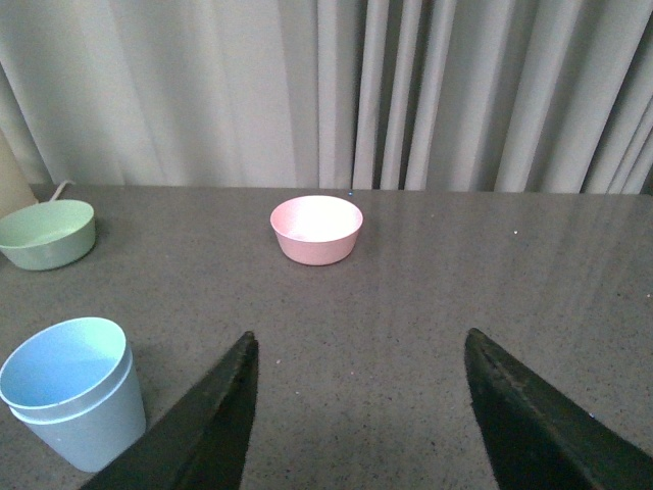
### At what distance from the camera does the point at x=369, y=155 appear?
Somewhere near 66.9 cm.

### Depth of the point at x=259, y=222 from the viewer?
It's roughly 61.8 cm from the lens.

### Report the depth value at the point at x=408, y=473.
30.1 cm from the camera.

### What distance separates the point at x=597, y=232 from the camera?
Depth: 59.6 cm.

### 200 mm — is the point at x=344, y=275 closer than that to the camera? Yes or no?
no

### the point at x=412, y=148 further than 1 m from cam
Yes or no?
no

